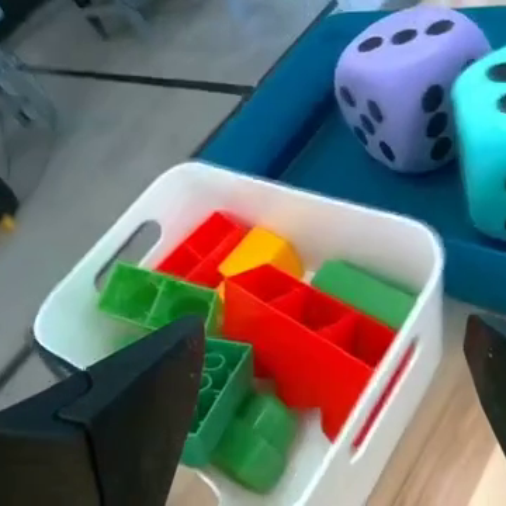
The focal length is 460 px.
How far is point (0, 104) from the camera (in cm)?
290.3
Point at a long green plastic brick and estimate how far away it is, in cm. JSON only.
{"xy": [343, 280], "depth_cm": 23.1}
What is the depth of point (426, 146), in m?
0.29
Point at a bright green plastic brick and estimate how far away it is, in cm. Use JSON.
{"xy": [228, 373], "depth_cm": 21.8}
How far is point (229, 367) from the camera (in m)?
0.22
